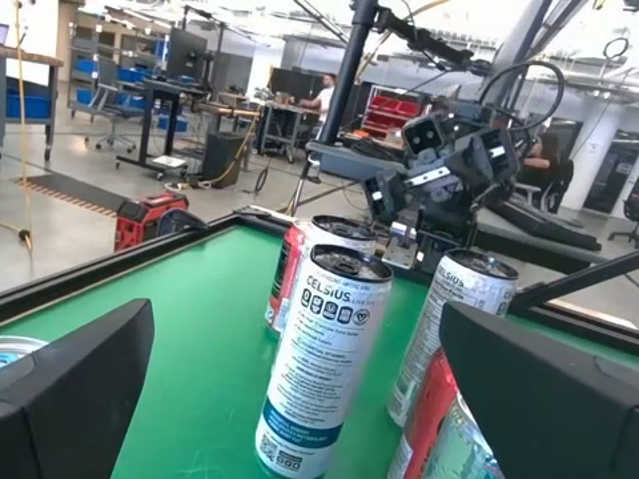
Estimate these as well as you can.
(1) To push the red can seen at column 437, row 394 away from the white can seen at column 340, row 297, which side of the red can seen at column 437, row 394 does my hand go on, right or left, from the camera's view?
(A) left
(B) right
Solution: A
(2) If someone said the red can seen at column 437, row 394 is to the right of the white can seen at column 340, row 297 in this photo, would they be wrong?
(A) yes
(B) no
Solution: B
